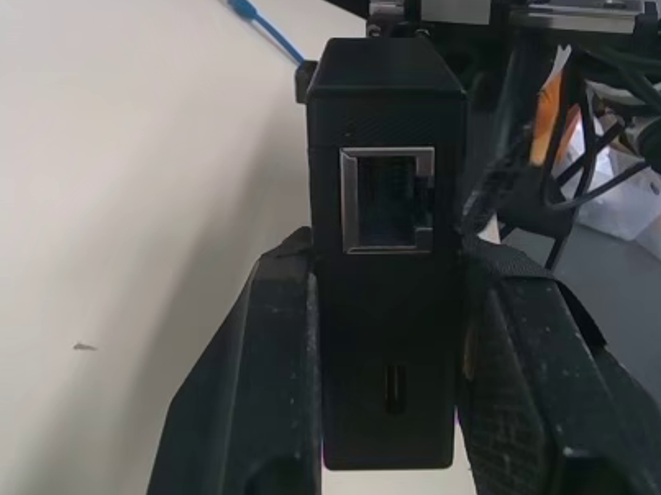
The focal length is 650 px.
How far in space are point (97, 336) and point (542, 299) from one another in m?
0.16

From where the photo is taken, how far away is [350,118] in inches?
3.32

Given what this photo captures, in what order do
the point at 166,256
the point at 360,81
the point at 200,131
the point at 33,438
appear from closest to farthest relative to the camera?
the point at 360,81 < the point at 33,438 < the point at 166,256 < the point at 200,131

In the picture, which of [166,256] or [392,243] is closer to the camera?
[392,243]

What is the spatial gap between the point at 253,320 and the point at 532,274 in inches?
1.32

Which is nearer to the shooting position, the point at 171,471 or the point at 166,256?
the point at 171,471

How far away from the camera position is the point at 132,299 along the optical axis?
221 mm

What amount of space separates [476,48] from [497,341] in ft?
0.39

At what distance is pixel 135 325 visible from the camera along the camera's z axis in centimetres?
21.3

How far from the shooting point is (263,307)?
0.247ft

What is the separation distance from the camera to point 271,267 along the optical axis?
0.08 m

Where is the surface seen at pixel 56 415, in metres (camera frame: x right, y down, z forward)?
(-0.074, 0.046, 0.179)

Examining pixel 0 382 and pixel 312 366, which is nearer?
pixel 312 366

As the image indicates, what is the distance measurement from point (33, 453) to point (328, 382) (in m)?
0.11

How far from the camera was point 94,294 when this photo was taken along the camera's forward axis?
8.43 inches

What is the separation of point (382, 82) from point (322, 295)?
30 mm

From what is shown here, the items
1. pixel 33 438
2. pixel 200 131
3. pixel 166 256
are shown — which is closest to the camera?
pixel 33 438

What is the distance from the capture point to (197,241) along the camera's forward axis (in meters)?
0.26

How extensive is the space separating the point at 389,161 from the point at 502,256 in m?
0.02

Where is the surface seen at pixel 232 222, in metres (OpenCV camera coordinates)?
(-0.042, -0.011, 0.277)

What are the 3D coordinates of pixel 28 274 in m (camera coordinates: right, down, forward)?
(-0.097, 0.009, 0.208)

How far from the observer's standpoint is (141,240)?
9.63 inches

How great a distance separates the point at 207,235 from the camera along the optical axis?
0.26 m
